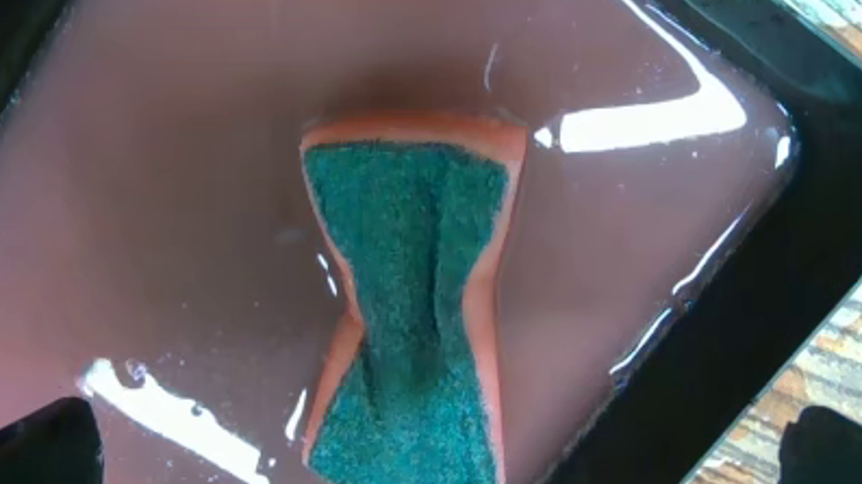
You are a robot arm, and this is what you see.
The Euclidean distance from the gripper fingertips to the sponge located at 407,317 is seven centimetres.
